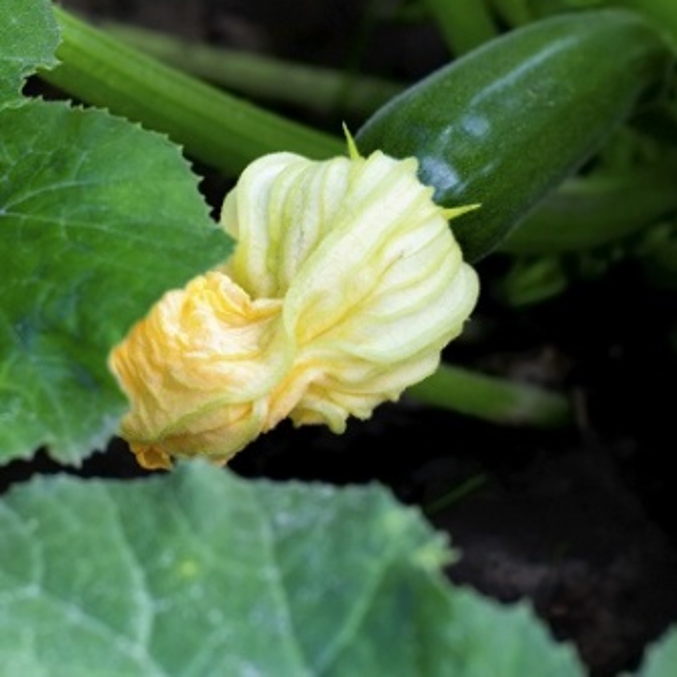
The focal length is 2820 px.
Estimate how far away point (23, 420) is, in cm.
60.0
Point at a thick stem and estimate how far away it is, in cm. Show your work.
Position in the image: (175, 102)
Edge pixels: (57, 49), (337, 155)
Size in the image = √((337 − 57)² + (155 − 49)²) = 299 px
Actual size ≈ 7.8 cm
Depth = focal length × actual size ÷ size in the image = 2820 × 7.8 ÷ 299 = 73.6 cm
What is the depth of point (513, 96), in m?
0.727
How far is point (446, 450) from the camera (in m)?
0.813
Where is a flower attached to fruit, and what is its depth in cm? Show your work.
Position in the image: (296, 311)
Edge pixels: (126, 436), (442, 209)
Size in the image = √((442 − 126)² + (436 − 209)²) = 389 px
Actual size ≈ 8.6 cm
Depth = focal length × actual size ÷ size in the image = 2820 × 8.6 ÷ 389 = 62.3 cm
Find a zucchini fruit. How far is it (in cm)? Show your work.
Position in the image: (521, 114)
Edge pixels: (420, 175), (655, 33)
Size in the image = √((655 − 420)² + (175 − 33)²) = 275 px
Actual size ≈ 7.1 cm
Depth = focal length × actual size ÷ size in the image = 2820 × 7.1 ÷ 275 = 72.8 cm
